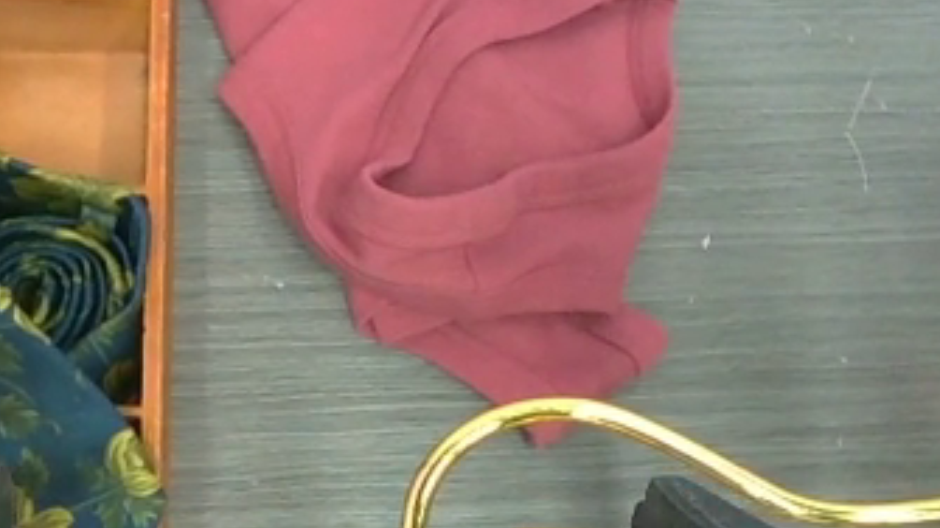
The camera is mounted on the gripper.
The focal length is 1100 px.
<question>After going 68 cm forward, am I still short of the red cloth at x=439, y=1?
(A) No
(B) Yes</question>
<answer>A</answer>
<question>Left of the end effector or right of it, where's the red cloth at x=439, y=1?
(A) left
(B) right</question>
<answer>B</answer>
